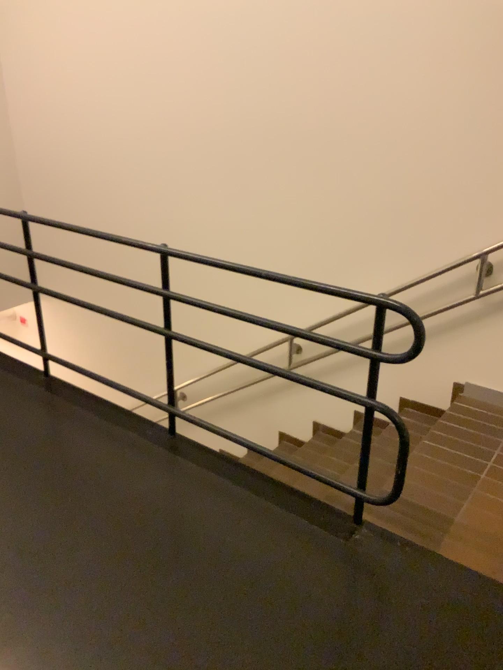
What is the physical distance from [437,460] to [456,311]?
0.81 metres

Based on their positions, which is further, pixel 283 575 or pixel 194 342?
pixel 194 342

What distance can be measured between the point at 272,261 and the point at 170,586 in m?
2.09

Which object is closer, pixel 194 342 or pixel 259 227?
pixel 194 342

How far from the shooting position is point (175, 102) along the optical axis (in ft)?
11.4

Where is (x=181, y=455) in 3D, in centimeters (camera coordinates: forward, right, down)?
(242, -30, 55)

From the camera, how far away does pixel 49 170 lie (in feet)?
14.6

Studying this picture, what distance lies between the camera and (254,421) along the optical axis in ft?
12.9

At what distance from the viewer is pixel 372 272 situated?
120 inches

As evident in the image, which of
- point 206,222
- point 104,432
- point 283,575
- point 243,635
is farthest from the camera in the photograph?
point 206,222

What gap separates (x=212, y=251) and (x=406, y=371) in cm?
146

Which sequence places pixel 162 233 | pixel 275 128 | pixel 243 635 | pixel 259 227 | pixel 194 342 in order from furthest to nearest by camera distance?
pixel 162 233 > pixel 259 227 > pixel 275 128 > pixel 194 342 > pixel 243 635

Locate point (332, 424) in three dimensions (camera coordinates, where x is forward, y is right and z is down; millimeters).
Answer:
(3494, 512, 600)

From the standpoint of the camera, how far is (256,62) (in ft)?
10.00

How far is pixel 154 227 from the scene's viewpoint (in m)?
3.98

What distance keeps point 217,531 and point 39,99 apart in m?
3.63

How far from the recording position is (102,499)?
215 centimetres

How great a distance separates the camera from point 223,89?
3234mm

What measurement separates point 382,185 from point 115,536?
6.69 ft

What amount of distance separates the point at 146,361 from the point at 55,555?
8.99 ft

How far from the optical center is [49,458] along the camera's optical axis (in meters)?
2.39

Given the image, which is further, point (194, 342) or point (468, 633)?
point (194, 342)

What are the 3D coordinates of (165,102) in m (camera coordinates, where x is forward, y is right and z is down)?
(3.52, -0.54, -1.42)
